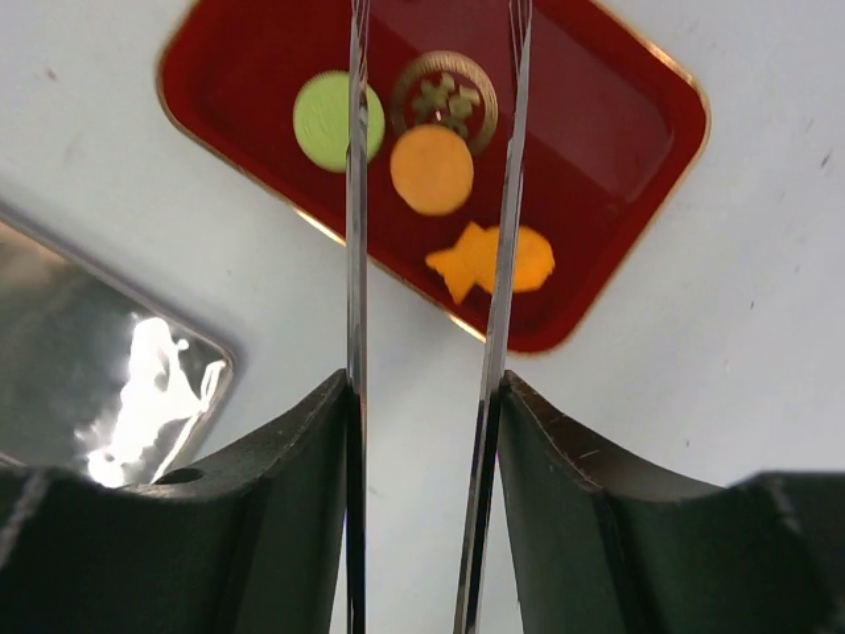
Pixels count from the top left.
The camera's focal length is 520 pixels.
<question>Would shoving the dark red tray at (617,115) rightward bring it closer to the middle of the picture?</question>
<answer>no</answer>
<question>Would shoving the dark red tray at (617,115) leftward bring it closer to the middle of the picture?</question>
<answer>yes</answer>
